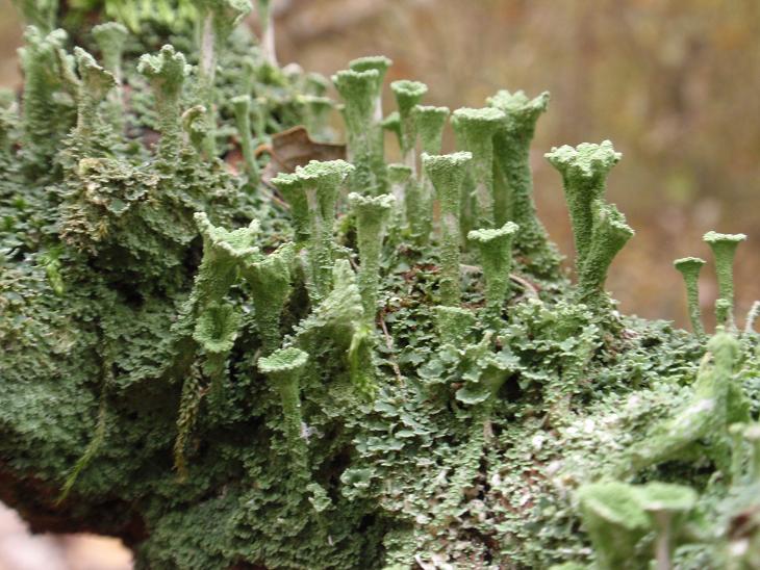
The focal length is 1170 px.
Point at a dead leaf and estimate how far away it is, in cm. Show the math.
Position in the image: (296, 152)
Edge pixels: (256, 155), (345, 145)
Size in the image = sqrt((345 - 256)^2 + (155 - 145)^2) = 90 px
Actual size: about 1.1 cm
Distance from the camera = focal length * actual size / size in the image = 1170 * 1.1 / 90 = 14.3 cm
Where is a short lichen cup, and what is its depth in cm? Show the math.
Position in the image: (450, 205)
Edge pixels: (447, 154), (451, 305)
Size in the image = sqrt((451 - 447)^2 + (305 - 154)^2) = 151 px
Actual size: about 1.5 cm
Distance from the camera = focal length * actual size / size in the image = 1170 * 1.5 / 151 = 11.6 cm
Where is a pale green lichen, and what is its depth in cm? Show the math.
Position in the image: (521, 176)
Edge pixels: (510, 93), (533, 269)
Size in the image = sqrt((533 - 510)^2 + (269 - 93)^2) = 177 px
Actual size: about 1.9 cm
Distance from the camera = focal length * actual size / size in the image = 1170 * 1.9 / 177 = 12.6 cm
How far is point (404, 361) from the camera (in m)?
0.114
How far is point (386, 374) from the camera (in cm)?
11.3
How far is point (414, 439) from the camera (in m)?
0.109
